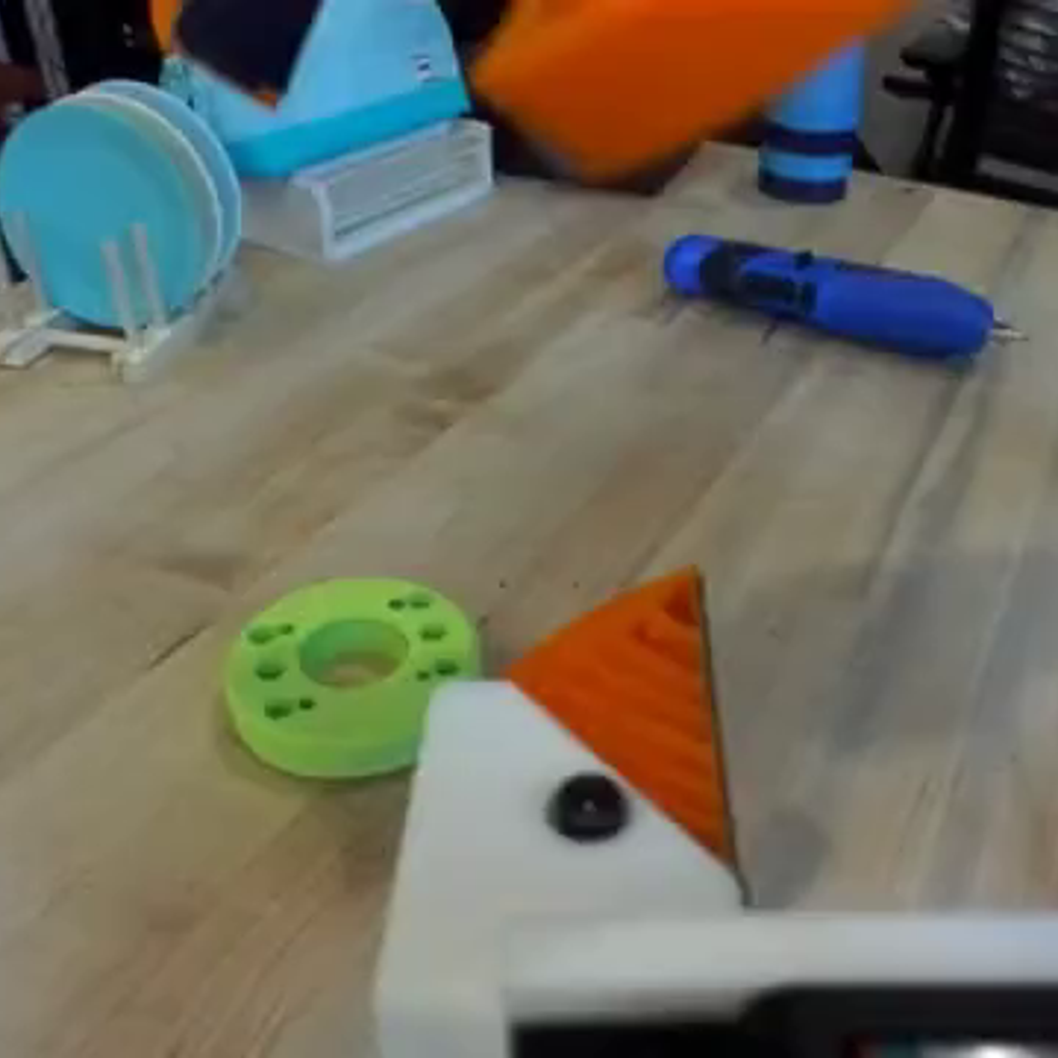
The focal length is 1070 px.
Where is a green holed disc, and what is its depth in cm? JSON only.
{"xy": [348, 650], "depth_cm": 41.1}
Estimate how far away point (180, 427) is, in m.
0.542
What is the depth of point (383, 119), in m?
0.744
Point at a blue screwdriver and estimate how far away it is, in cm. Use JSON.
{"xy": [909, 312], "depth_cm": 64.1}
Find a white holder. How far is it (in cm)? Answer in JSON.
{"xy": [39, 327], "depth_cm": 58.8}
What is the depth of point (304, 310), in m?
0.656
